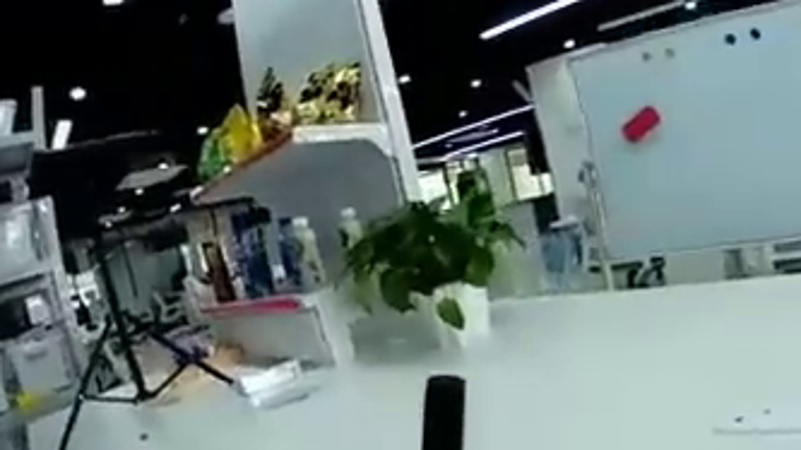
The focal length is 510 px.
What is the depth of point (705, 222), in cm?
119.1
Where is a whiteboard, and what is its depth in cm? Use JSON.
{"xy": [782, 143], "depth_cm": 100.7}
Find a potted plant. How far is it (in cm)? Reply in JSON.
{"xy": [429, 253], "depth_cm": 93.8}
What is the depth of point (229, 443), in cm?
74.2
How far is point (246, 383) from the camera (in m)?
0.903
